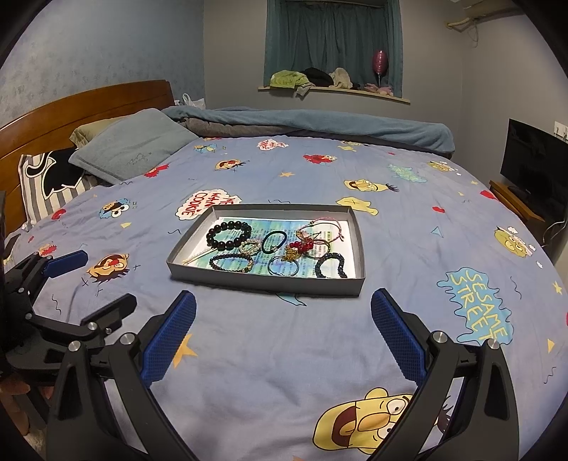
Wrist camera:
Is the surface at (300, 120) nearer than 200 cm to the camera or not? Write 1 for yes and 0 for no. 1
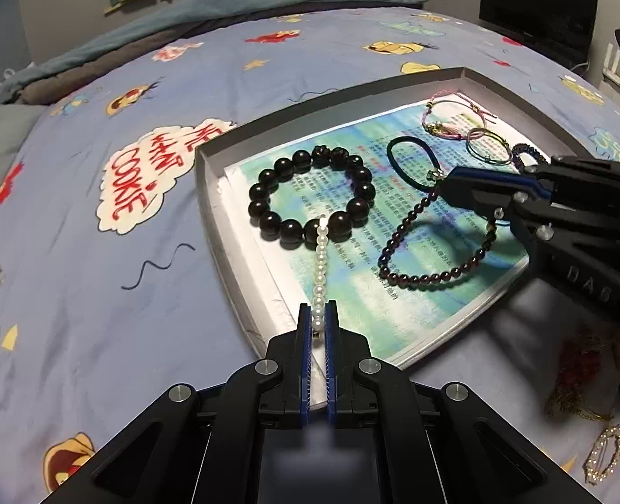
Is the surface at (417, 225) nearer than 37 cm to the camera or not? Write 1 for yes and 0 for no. 1
